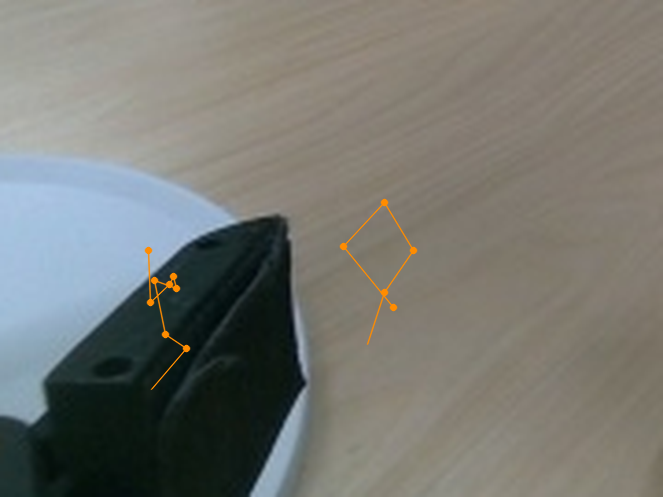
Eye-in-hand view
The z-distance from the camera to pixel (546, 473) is 217 mm.
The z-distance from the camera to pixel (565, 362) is 246 mm.
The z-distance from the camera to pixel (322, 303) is 268 mm.
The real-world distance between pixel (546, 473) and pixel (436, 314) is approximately 66 mm.
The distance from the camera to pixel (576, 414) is 231 mm.
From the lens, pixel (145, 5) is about 424 mm away.
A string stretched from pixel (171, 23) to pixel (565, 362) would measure 267 mm.
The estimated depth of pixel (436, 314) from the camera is 263 mm.
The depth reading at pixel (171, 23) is 411 mm.
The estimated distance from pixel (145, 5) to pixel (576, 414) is 306 mm.
